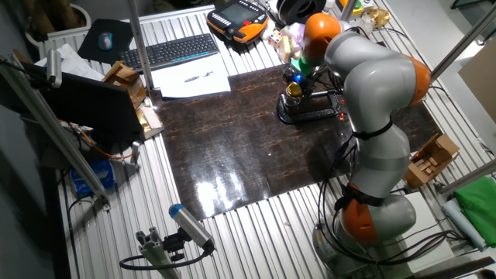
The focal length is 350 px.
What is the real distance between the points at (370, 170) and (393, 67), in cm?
26.9
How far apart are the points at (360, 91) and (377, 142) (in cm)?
14.5
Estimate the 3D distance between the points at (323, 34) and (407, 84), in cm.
39.2
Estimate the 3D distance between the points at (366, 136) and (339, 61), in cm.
24.1
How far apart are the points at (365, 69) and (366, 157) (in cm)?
23.3
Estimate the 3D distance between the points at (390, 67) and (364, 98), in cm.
9.8
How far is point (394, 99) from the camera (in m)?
0.849
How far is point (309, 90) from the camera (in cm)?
144.5
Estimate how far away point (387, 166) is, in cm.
90.9
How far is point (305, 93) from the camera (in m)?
1.488
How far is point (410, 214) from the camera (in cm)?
99.2
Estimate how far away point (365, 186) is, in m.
0.943
